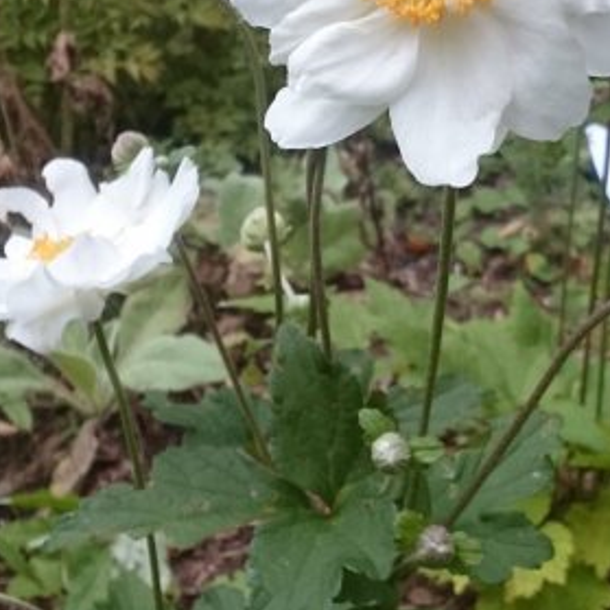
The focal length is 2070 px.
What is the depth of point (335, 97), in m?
0.34
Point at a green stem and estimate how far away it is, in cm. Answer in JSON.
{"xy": [154, 562], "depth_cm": 42.7}
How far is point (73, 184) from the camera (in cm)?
42.8
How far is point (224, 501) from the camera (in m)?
0.37
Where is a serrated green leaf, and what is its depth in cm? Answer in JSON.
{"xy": [176, 499], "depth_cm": 36.9}
